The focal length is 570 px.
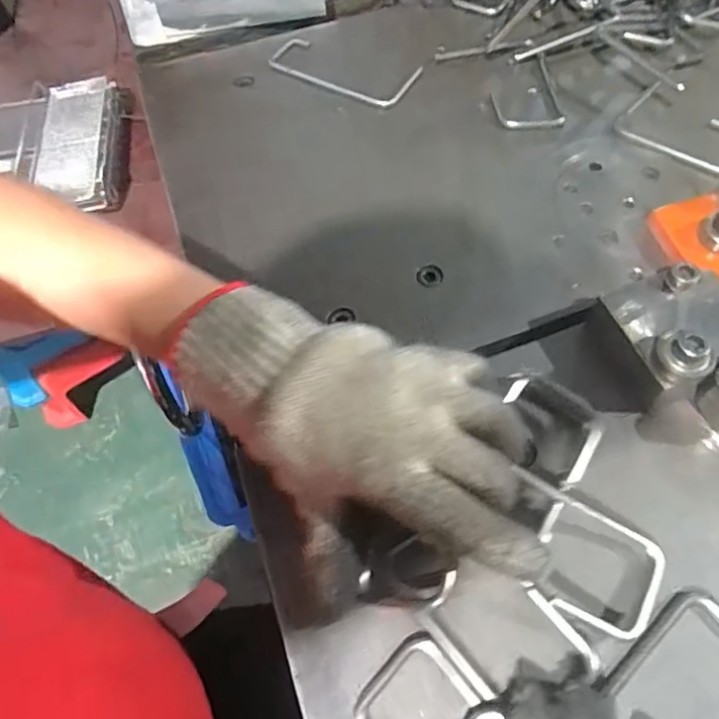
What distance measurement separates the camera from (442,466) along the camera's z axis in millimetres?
240

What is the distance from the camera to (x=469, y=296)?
35.7 centimetres

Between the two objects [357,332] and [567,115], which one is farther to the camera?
[567,115]

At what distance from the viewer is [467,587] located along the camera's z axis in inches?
10.51

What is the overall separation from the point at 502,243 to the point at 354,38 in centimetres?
26.3

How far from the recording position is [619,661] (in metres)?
0.25

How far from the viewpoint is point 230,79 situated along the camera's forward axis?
0.48 metres

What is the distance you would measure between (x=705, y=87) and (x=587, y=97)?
9.4 centimetres

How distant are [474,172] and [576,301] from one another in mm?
125

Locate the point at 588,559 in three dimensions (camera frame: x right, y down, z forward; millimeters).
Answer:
(112, 98, 270)

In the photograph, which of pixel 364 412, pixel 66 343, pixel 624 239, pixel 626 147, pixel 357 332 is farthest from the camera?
pixel 66 343

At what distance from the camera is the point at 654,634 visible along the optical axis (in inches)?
9.91

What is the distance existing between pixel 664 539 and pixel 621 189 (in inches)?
9.45

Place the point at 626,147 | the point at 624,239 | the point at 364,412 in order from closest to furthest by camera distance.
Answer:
the point at 364,412, the point at 624,239, the point at 626,147

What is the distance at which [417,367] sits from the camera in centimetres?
26.6

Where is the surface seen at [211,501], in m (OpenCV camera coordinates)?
(-0.201, 0.195, 0.792)

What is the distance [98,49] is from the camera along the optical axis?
92.2 cm

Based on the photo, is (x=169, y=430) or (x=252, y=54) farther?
(x=169, y=430)

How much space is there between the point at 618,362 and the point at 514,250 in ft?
0.32

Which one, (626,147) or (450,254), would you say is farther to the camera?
(626,147)

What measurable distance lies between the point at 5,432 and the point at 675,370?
1388mm

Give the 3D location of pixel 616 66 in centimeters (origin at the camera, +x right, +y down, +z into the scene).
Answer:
(20.9, -23.7, 44.9)

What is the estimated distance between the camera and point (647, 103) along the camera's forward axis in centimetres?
42.5
